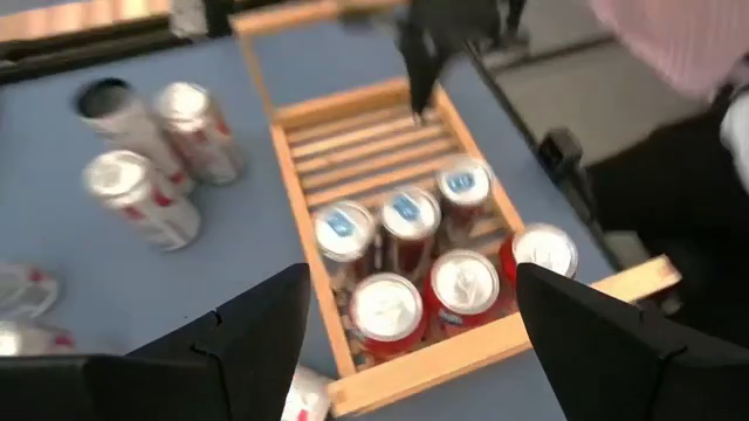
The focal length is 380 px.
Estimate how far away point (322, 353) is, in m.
0.40
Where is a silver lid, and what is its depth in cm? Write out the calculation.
Position in the image: (464, 273)
Edges: (431, 282), (499, 282)
Size in pixels = 499 - 431 = 68 px
Actual size ≈ 5.4 cm
Distance from the camera = focal length * actual size / size in pixels = 380 * 5.4 / 68 = 30.2 cm
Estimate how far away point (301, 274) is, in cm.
9.7
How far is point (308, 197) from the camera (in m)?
0.49
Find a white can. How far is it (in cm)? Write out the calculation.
Position in the image: (134, 191)
Edges: (99, 157), (186, 244)
Size in pixels = sqrt((186 - 99)^2 + (244 - 157)^2) = 123 px
Actual size ≈ 12.9 cm
Distance from the camera = focal length * actual size / size in pixels = 380 * 12.9 / 123 = 39.9 cm
